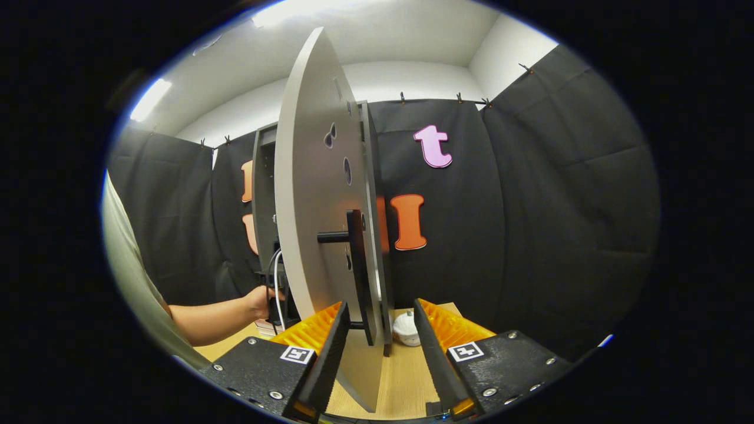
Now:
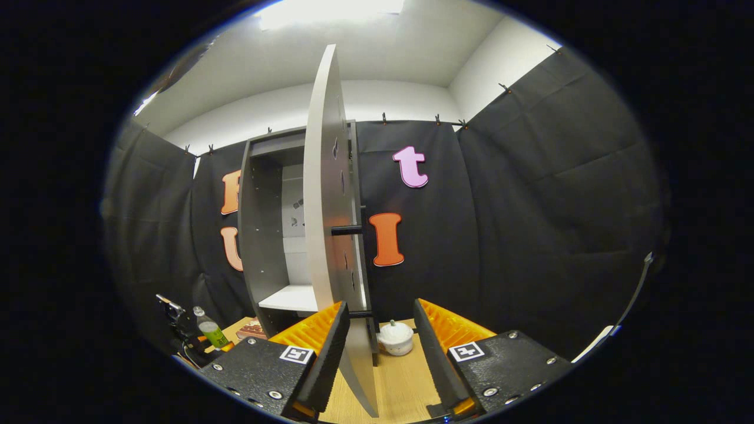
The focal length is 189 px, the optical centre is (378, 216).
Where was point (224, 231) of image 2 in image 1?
[245, 218]
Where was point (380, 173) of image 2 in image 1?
[400, 153]
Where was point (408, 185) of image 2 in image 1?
[431, 165]
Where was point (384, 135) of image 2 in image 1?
[404, 114]
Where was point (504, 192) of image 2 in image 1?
[532, 175]
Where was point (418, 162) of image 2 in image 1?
[441, 142]
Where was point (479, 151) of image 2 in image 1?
[504, 131]
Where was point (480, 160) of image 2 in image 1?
[507, 140]
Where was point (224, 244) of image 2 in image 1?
[246, 231]
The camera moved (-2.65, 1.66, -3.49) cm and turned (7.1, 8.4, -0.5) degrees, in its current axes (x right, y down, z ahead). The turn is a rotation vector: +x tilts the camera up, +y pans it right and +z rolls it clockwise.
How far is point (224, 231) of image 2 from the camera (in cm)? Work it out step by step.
Same point in image 1: (245, 218)
Lens distortion: too large to triangulate
Depth ≈ 80.2 cm
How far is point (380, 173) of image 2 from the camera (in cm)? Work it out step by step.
Same point in image 1: (400, 153)
Lens distortion: too large to triangulate
Depth ≈ 96.8 cm
